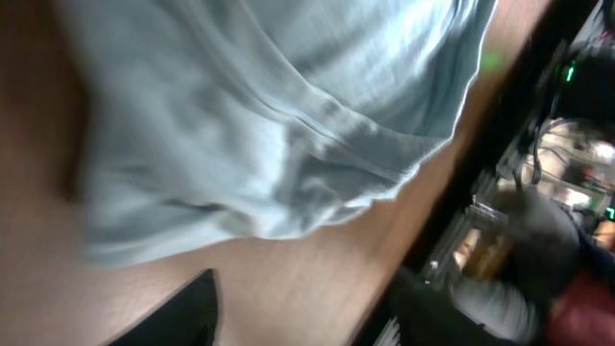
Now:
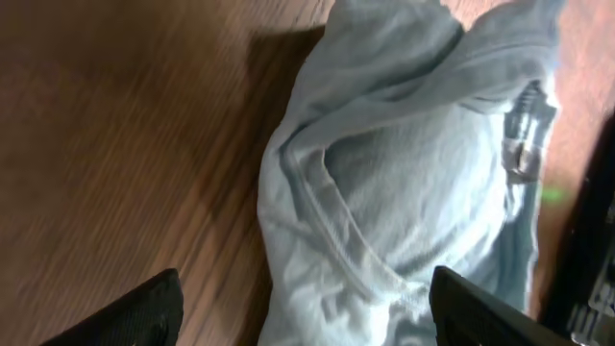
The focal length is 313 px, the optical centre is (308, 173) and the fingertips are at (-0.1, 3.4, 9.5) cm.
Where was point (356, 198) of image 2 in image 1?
out of view
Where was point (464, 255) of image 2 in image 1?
[391, 63]
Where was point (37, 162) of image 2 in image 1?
out of view
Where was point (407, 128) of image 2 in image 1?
out of view
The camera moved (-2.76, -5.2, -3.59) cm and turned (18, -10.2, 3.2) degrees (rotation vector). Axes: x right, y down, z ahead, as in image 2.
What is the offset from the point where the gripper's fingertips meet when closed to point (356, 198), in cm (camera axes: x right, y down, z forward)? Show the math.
Match in image 1: out of view, so can't triangulate
Depth: about 13.5 cm
Right of the camera = (x - centre x) * depth / focal length = (356 - 308) * 13.5 / 313 = 2.1 cm
Down from the camera = (y - centre y) * depth / focal length = (198 - 173) * 13.5 / 313 = 1.1 cm
Offset = (right, down, depth) - fingertips = (2.1, 1.1, 13.5) - (-0.1, 3.4, 9.5) = (2.2, -2.3, 4.0) cm
Would the fingertips close on that exact spot? no
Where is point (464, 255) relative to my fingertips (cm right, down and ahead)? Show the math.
Match in image 1: (391, 63)
Lens distortion: small
With the camera's turn undone = (391, 63) rotated by (-18, 10.2, -3.2) degrees = (444, 156)
Parallax in y = 156 - 255 = -99 px
Pixels from centre = 156 - 173 = -17 px
Depth = (focal length * move down - pixels from centre * move ahead) / parallax = (313 * (-5.2) - (-17) * (-3.59)) / (-99) = (-1627.6 - 61.03) / (-99) = -1688.63 / (-99) = 17.1 cm
Right of the camera = (x - centre x) * depth / focal length = (464 - 308) * 17.1 / 313 = 8.5 cm
Down from the camera = (y - centre y) * depth / focal length = (255 - 173) * 17.1 / 313 = 4.5 cm
Offset = (right, down, depth) - fingertips = (8.5, 4.5, 17.1) - (-0.1, 3.4, 9.5) = (8.6, 1.1, 7.6) cm
Would the fingertips close on that exact spot? no
